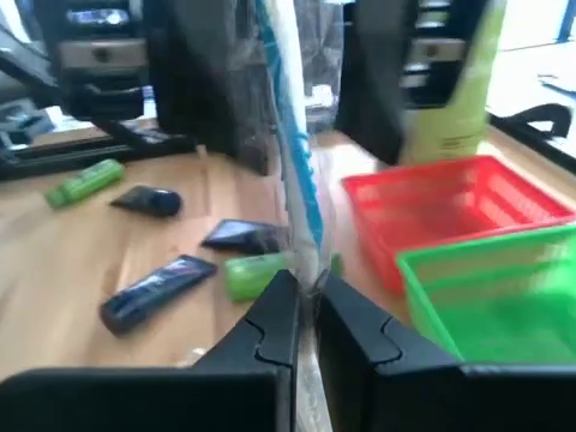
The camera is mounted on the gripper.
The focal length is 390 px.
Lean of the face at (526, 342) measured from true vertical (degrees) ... 90
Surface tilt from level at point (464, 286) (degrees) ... 77
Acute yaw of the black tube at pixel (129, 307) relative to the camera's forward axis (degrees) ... 31
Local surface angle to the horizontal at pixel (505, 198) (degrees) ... 77
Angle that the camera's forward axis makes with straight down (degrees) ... 55
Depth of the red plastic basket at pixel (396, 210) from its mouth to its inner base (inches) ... 2.1
